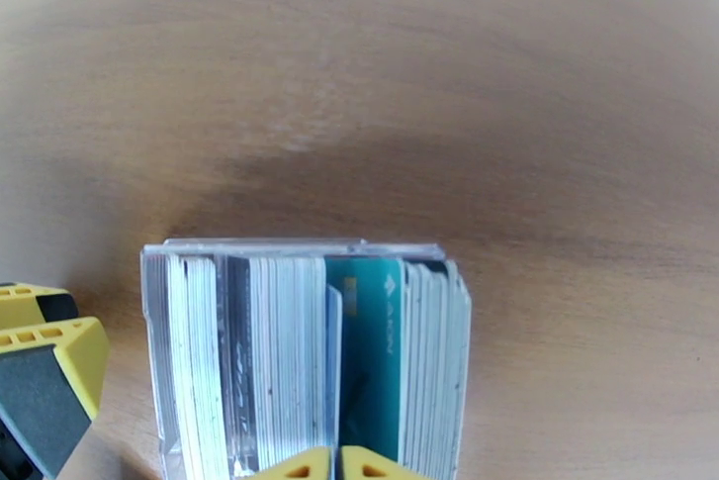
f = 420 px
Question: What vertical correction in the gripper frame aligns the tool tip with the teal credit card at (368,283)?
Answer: Up: 2.6cm.

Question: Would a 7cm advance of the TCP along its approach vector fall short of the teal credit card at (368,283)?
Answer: No.

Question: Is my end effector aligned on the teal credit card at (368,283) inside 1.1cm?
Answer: No.

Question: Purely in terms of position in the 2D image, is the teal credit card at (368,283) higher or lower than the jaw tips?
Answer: Higher.

